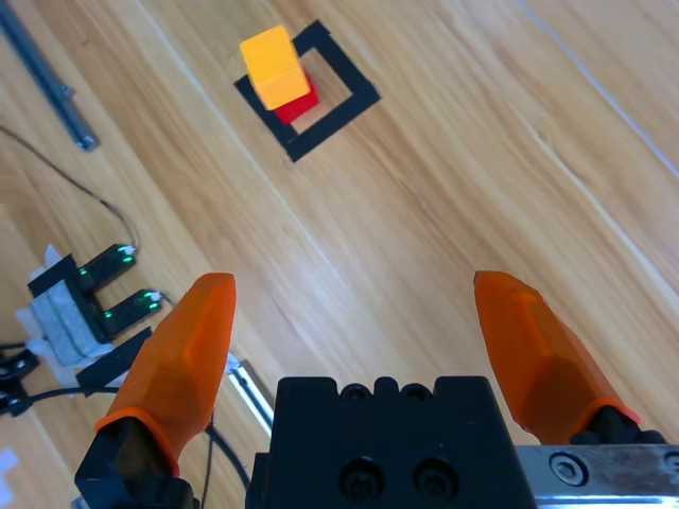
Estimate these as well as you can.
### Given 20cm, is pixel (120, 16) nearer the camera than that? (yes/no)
no

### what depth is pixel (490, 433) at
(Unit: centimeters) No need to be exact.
7cm

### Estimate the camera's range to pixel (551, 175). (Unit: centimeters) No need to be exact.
36cm

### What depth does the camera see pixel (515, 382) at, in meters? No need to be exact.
0.12m

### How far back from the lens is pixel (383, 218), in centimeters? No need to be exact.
38cm

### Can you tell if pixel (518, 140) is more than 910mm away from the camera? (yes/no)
no

